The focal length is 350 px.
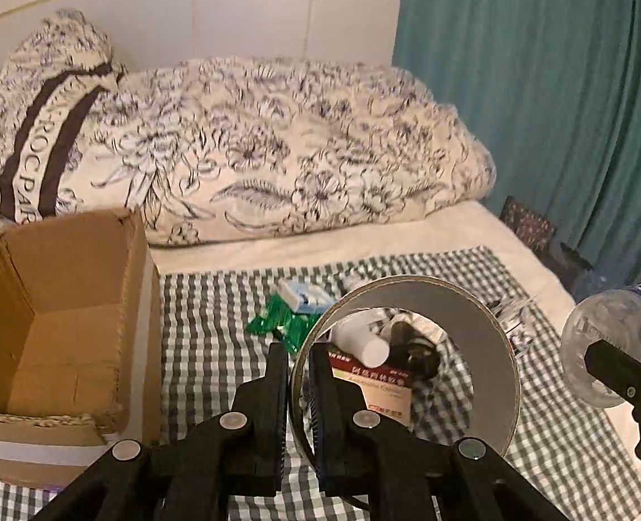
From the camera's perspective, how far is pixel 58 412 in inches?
11.02

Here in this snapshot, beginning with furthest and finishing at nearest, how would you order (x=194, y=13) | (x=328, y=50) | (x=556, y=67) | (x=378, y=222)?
1. (x=556, y=67)
2. (x=328, y=50)
3. (x=194, y=13)
4. (x=378, y=222)

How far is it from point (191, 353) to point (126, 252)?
151 millimetres

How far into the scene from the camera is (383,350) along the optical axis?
0.354 metres

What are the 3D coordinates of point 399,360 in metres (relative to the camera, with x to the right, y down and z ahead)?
(0.094, 0.116, 0.388)

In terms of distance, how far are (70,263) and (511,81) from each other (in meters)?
1.775

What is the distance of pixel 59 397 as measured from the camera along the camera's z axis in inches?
11.62

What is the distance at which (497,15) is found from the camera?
3.571ft

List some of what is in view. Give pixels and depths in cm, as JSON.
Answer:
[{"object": "cardboard box", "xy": [45, 330], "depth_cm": 36.4}, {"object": "floral duvet", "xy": [286, 150], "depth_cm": 59.0}, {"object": "checked cloth", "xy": [219, 307], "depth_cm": 44.4}]

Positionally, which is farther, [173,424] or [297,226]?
[297,226]

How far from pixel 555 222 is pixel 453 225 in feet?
5.700

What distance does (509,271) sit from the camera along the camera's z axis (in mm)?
583

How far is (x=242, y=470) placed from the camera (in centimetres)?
6.2

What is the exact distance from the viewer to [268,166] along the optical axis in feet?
1.836

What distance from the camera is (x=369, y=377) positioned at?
35.2cm

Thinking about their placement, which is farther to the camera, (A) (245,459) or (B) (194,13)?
(B) (194,13)

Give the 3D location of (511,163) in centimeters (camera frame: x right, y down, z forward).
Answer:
(103.2, -51.9, 161.4)

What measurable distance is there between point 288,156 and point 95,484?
586mm
